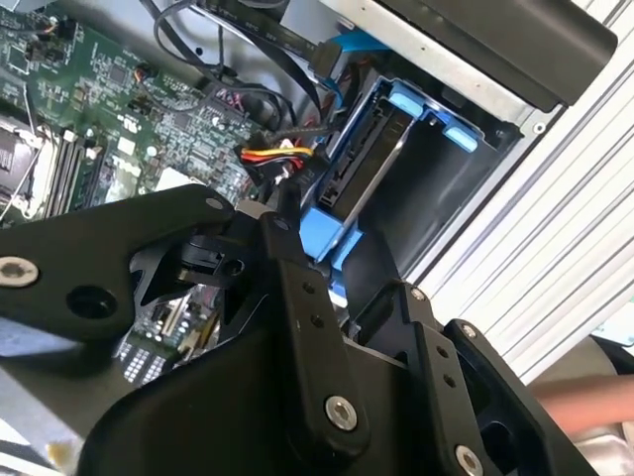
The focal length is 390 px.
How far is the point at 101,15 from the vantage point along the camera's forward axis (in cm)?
30.1

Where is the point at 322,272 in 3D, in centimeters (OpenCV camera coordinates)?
(0.4, 2.0, 23.0)

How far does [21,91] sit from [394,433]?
15.45 inches

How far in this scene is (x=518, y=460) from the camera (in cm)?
8.6

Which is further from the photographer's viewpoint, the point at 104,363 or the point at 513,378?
the point at 513,378

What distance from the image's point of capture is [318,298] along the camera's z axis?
0.289ft

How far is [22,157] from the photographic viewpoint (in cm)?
34.6

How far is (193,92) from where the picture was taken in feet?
1.02

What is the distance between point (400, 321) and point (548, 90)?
0.398 ft

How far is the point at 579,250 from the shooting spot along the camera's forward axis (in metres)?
0.38

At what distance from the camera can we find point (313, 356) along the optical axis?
7.2cm

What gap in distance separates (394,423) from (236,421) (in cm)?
3.3

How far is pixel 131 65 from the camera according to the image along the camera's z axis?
1.007ft

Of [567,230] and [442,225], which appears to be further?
[567,230]

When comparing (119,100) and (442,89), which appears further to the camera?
(119,100)

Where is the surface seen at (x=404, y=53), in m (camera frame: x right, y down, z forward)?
(0.036, -0.075, 0.157)

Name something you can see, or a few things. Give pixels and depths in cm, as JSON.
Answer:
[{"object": "small black plug", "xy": [309, 173], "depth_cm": 18.0}, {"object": "motherboard", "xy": [110, 89], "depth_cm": 31.6}, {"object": "disk", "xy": [369, 169], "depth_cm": 19.9}]

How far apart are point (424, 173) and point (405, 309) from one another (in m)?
0.17
